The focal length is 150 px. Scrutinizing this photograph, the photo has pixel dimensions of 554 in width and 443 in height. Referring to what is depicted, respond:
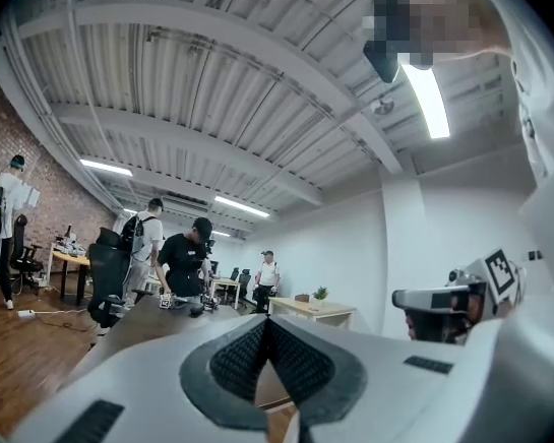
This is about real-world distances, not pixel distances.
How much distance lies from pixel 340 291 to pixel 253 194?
2.71 meters

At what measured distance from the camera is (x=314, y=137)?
2.04 metres

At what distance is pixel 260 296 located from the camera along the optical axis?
3046 mm

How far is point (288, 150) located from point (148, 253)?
2407 mm

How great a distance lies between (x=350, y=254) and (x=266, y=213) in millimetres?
1822

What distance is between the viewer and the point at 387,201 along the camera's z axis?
1.92 metres

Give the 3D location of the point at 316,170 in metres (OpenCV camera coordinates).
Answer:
(0.709, -0.922, 2.690)

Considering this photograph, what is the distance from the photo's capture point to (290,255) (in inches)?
142.97

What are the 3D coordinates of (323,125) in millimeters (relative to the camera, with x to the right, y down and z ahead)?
(612, -1249, 1826)

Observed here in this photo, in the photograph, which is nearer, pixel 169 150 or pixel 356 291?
pixel 356 291

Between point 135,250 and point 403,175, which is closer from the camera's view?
point 135,250

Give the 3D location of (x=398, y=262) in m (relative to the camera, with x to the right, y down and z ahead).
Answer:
(1.515, 0.470, 1.599)

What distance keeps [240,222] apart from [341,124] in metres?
4.57

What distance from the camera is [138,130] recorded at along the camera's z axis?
1537mm

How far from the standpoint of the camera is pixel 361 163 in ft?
7.69

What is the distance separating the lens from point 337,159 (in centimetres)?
236.2

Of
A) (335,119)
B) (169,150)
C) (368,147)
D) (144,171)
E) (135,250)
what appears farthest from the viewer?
(144,171)

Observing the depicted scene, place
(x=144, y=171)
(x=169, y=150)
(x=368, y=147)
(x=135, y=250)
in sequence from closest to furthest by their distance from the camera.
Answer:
(x=135, y=250) < (x=368, y=147) < (x=169, y=150) < (x=144, y=171)

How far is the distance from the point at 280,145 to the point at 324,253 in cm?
204.7

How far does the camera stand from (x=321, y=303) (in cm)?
225.3

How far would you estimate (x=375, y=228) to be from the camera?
7.118 ft

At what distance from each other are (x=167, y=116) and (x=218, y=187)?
77.85 inches
